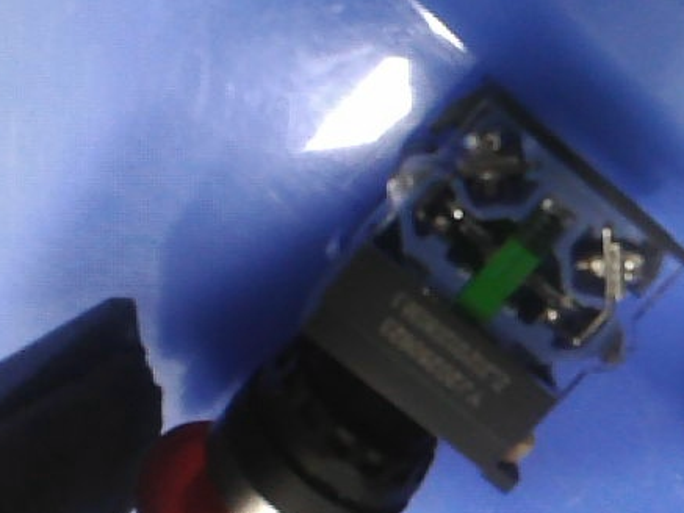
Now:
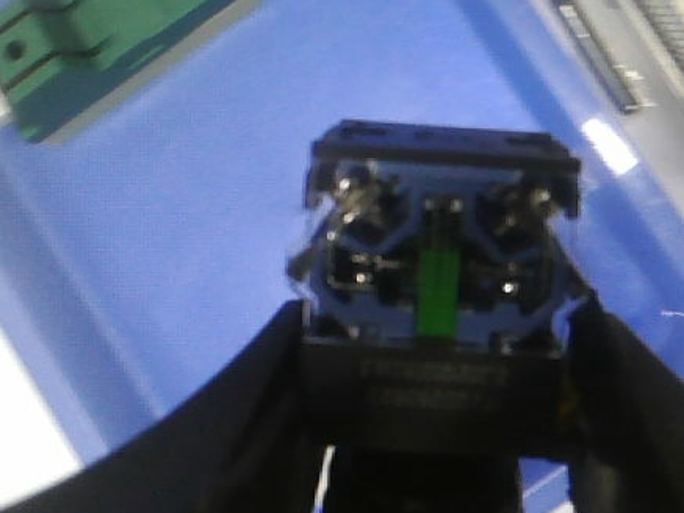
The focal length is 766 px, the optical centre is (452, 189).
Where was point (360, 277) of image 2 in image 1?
moved
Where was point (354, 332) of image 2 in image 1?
moved
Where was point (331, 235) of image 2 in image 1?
moved
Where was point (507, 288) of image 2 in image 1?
moved
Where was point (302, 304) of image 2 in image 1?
on the gripper
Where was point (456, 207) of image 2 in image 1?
moved
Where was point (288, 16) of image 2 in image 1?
out of view
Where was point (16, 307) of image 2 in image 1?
out of view
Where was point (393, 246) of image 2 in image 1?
moved
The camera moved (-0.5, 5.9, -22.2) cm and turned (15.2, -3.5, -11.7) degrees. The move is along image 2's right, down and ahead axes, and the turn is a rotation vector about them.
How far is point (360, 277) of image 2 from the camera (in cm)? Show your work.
Same point in image 1: it moved, so can't triangulate
Estimated depth ≈ 10.5 cm
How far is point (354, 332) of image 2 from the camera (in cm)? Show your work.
Same point in image 1: it moved, so can't triangulate
Estimated depth ≈ 10.5 cm
